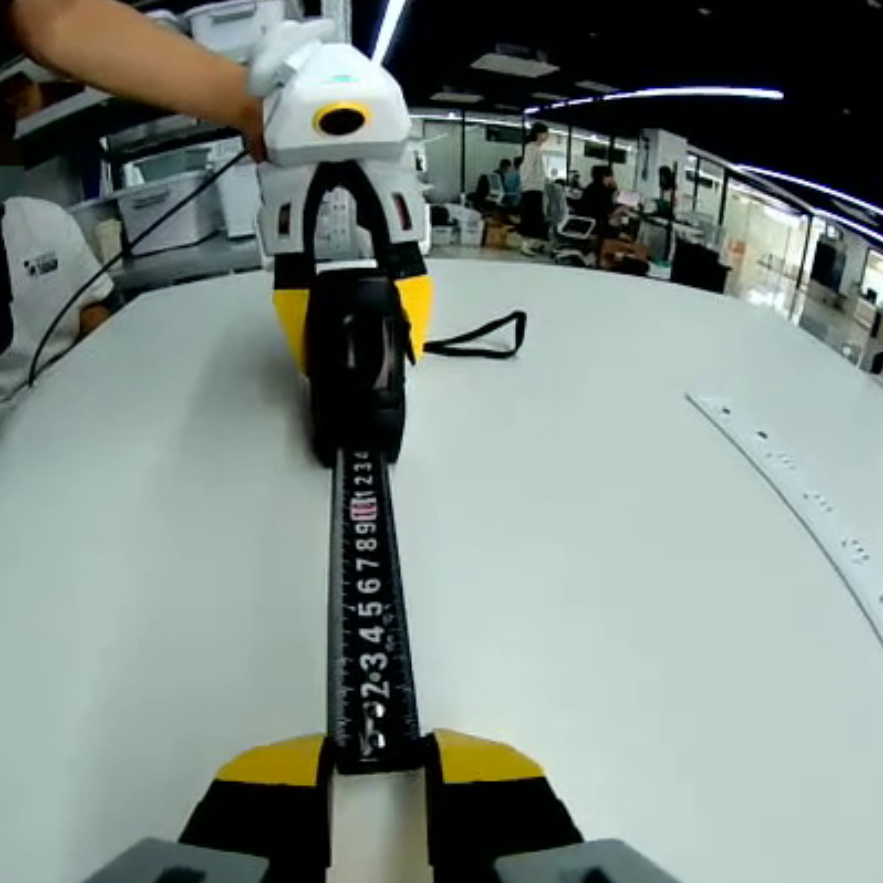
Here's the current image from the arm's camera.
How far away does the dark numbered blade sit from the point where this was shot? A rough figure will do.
Depth: 118 millimeters.
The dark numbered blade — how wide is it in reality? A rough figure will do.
roughly 22 millimeters
